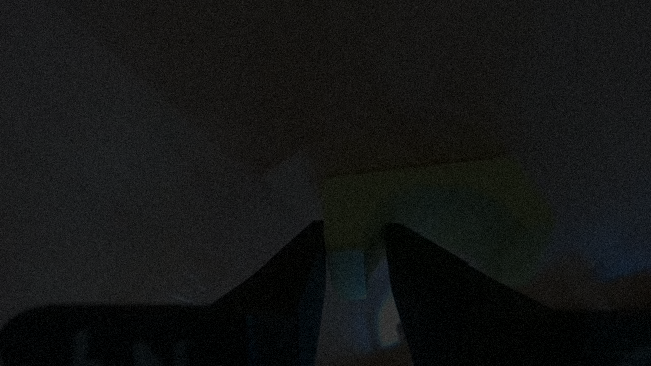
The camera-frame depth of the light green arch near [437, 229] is one hundred nine millimetres.
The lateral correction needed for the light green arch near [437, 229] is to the right.
